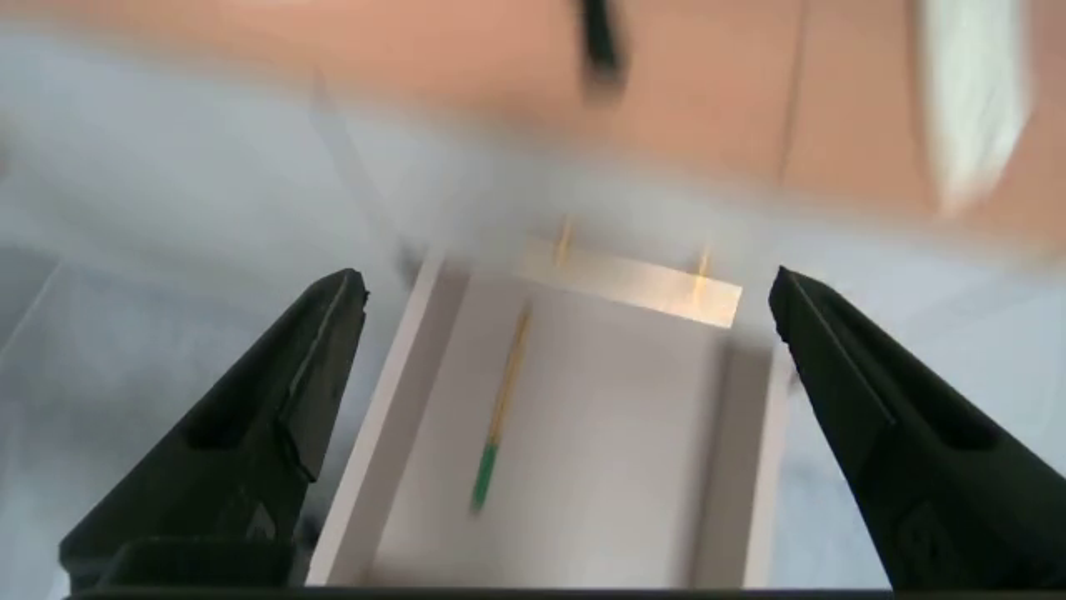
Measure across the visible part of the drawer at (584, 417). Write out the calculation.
True size ~ 37.4 cm
Edges: (367, 415), (783, 420)
Apparent size = sqrt((783 - 367)**2 + (420 - 415)**2) = 416 px
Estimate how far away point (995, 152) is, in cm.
24.7
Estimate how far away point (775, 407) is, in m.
0.485
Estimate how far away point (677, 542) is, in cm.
58.5
